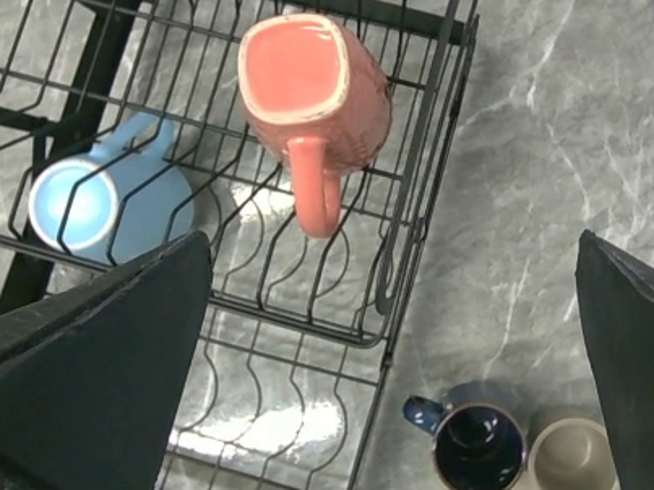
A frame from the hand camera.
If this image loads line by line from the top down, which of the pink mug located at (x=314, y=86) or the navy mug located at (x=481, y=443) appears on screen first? the pink mug
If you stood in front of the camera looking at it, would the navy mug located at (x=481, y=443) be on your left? yes
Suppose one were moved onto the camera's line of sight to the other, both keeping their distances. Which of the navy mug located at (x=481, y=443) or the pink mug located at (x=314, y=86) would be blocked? the navy mug
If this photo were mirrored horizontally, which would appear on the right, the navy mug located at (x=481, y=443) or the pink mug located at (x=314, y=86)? the pink mug
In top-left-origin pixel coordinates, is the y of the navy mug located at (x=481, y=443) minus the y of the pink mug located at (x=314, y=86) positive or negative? positive
